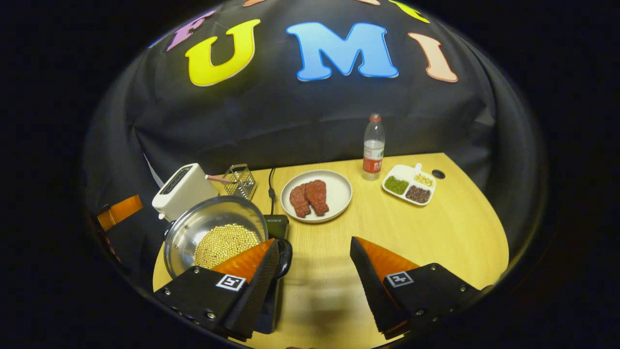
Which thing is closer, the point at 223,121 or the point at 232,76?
the point at 232,76

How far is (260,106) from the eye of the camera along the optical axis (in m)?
0.462

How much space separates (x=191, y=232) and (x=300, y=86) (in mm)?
548

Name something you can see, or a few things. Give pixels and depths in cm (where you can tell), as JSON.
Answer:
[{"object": "wooden table", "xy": [436, 232], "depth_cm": 26.9}, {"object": "cord", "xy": [271, 190]}, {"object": "water bottle", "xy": [373, 148]}, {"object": "cooktop", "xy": [276, 225], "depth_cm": 31.9}, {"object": "pot", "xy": [194, 230], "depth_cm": 25.0}]

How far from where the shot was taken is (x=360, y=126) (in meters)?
0.508

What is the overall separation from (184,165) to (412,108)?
37.49 inches

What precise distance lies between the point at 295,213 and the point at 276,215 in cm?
7.8

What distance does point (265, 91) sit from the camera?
42.7 centimetres

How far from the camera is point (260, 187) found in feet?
1.767

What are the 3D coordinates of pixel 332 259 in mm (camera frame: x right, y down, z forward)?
(48, 200, 295)

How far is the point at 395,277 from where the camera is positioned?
0.062m

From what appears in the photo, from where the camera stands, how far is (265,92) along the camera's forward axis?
0.430 metres

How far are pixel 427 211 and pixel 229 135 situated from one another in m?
0.716

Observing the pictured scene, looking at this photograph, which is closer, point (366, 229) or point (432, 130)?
point (366, 229)

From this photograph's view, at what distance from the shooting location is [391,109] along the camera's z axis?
17.61 inches

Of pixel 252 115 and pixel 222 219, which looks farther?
pixel 252 115

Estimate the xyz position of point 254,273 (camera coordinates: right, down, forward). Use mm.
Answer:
(-38, 73, 81)

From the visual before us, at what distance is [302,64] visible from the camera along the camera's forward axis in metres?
0.366
